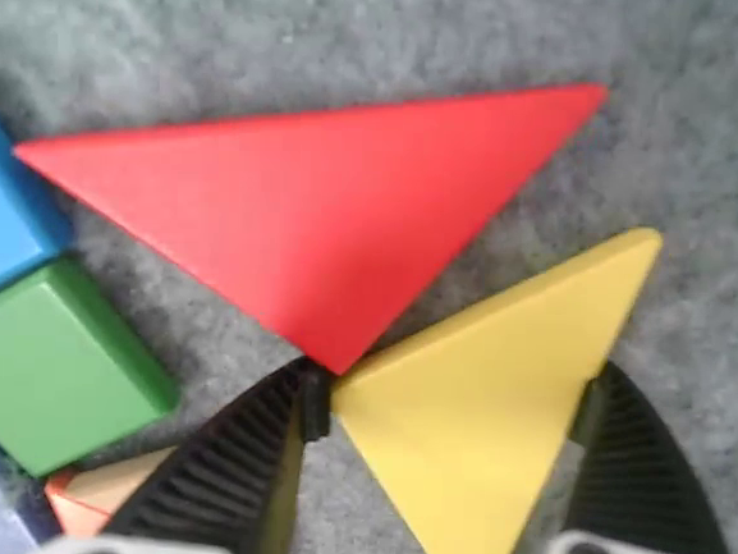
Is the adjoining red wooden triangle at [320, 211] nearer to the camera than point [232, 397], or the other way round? The adjoining red wooden triangle at [320, 211].
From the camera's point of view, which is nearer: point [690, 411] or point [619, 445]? Point [619, 445].
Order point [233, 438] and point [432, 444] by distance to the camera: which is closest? Point [233, 438].
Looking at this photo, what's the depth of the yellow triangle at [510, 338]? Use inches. 4.4 in.
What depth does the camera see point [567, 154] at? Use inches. 4.0 in.
